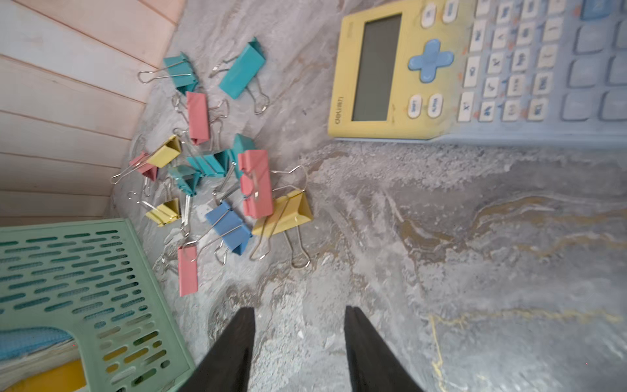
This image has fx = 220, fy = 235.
Prompt: Pick the item nearer the photo's left edge: the yellow clip at [168, 151] or the calculator?
Response: the yellow clip

Prompt: Panning which way, left or right, would be a mistake if you want the calculator centred in the shot?
Response: left

Prompt: If the calculator gets picked up only if it is not closer to the camera than the blue binder clip at [249, 63], does the calculator get picked up?
Response: no

